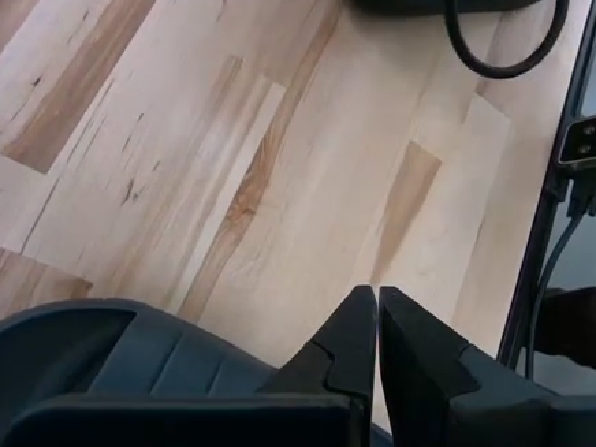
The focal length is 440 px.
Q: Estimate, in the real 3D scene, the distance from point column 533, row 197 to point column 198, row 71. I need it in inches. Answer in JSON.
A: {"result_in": 11.0}
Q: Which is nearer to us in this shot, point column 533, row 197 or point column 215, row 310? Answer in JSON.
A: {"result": "point column 215, row 310"}
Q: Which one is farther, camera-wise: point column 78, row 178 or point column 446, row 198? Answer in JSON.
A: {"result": "point column 446, row 198"}
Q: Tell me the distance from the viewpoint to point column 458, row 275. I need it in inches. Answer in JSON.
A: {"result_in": 12.6}
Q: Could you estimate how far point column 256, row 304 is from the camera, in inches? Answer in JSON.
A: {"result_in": 10.4}
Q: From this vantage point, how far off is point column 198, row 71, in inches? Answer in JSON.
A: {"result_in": 10.5}
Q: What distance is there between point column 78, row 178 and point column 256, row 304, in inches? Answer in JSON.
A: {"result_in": 4.6}
